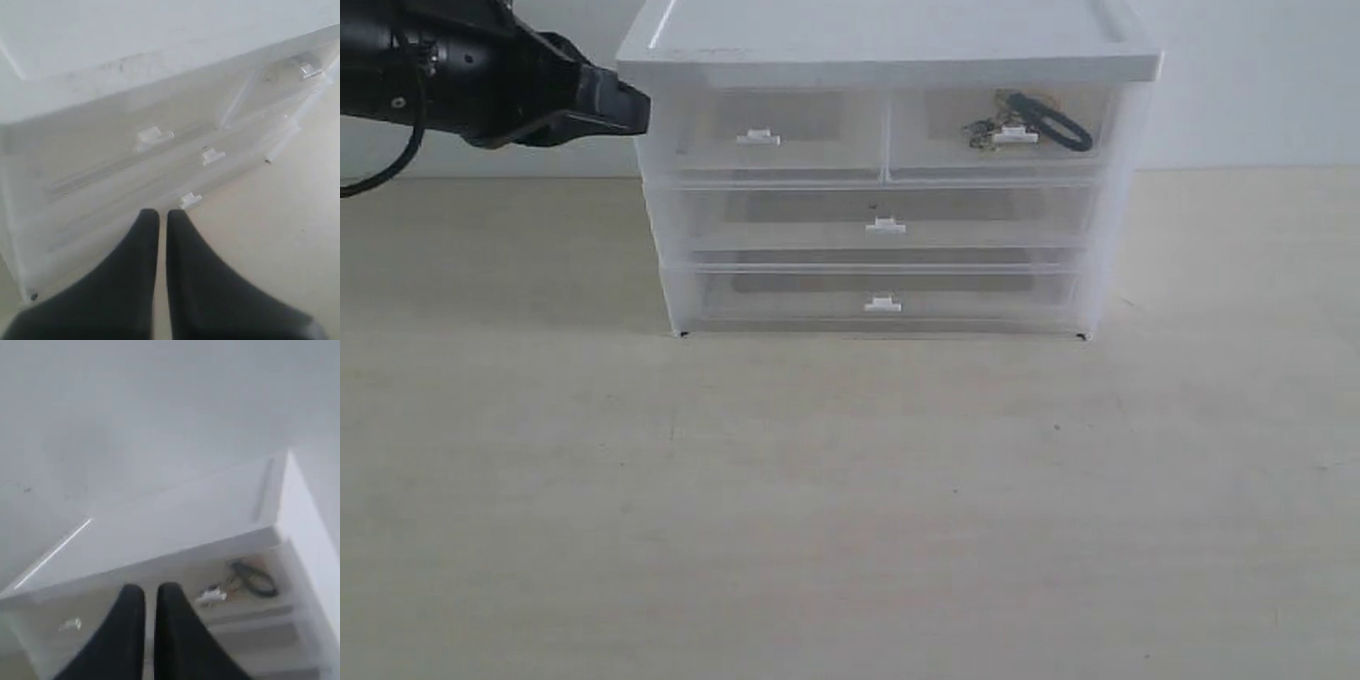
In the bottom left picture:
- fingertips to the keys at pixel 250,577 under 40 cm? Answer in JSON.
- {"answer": true}
